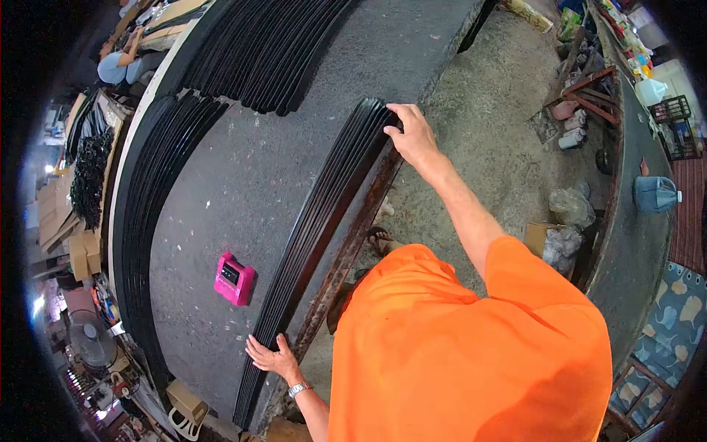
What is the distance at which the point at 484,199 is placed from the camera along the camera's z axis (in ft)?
4.12

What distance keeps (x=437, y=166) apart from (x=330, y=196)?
0.21 meters

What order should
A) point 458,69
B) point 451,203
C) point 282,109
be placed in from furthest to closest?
1. point 458,69
2. point 282,109
3. point 451,203

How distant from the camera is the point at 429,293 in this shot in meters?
0.36

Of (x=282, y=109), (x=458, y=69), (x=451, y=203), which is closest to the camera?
(x=451, y=203)

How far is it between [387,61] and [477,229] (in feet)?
1.40

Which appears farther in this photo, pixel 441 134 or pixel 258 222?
pixel 441 134

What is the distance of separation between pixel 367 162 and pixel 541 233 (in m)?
1.21

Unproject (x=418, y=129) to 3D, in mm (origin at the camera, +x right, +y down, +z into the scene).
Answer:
(78, -173, 366)

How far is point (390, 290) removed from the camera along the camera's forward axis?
1.312 feet

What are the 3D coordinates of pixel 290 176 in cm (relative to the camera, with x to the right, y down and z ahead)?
(-18.5, -11.2, 46.6)

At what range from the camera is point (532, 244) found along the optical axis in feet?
3.79

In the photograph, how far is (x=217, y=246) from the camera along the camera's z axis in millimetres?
492

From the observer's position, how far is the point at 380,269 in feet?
1.74

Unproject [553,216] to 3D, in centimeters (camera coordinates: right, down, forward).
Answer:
(123.9, -8.2, 121.4)

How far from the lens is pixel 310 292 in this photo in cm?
49.0

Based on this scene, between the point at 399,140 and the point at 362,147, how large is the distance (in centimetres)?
8.2

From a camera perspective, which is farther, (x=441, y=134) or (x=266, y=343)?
(x=441, y=134)

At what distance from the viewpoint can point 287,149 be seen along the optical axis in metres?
0.46

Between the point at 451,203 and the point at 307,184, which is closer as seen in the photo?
the point at 451,203

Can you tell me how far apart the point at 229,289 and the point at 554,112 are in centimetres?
209.9

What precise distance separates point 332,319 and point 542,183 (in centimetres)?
151.4

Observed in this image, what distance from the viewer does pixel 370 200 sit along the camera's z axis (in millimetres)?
478
